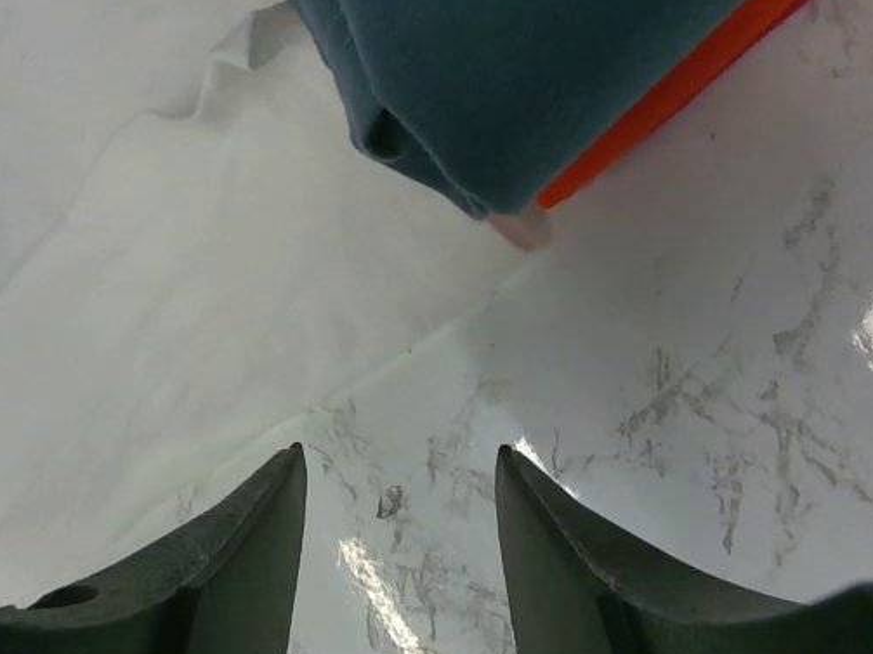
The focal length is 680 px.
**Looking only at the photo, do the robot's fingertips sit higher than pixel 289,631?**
yes

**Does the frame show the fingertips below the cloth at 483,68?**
yes

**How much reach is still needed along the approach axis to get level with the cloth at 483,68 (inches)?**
approx. 0.5 in

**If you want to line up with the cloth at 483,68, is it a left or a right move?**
right

